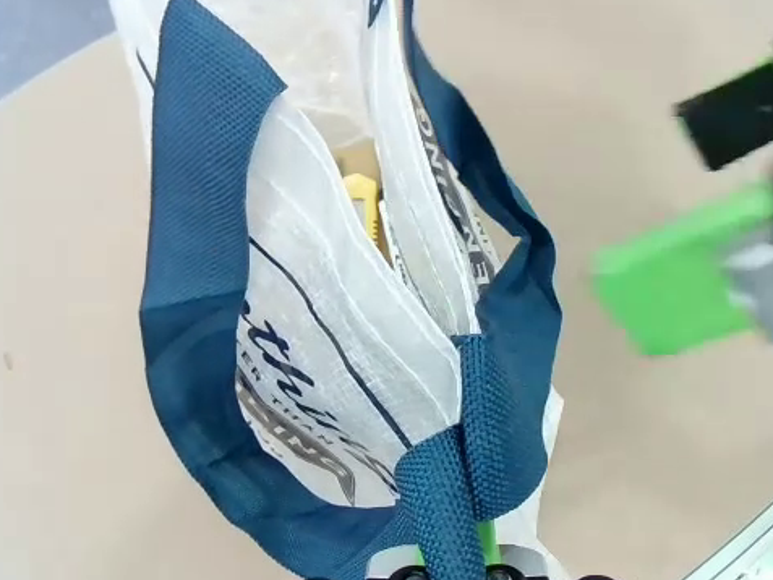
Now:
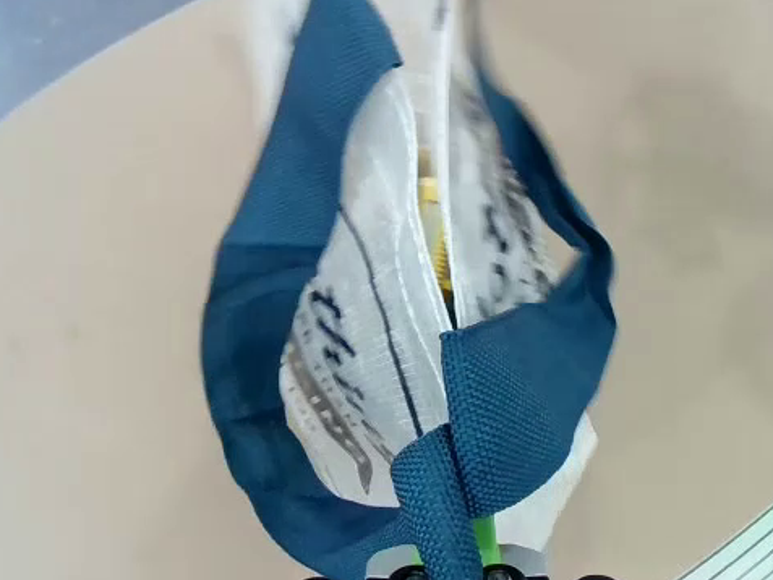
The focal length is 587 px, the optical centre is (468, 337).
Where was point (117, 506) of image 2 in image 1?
[51, 539]
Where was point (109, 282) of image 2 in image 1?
[41, 307]
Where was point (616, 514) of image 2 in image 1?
[566, 552]
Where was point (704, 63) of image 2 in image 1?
[659, 84]
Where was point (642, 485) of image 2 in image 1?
[593, 521]
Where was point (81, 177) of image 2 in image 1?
[17, 197]
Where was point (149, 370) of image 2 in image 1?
[81, 399]
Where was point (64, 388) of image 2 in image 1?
out of view
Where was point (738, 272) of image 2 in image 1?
hidden
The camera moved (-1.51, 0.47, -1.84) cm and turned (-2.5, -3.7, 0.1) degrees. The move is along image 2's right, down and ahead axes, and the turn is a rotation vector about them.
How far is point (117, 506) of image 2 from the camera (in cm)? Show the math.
Same point in image 1: (51, 539)
Lens distortion: too large to triangulate
Depth by eye ≈ 37.1 cm
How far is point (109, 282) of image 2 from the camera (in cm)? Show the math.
Same point in image 1: (41, 307)
Lens distortion: too large to triangulate
Depth by eye ≈ 36.6 cm
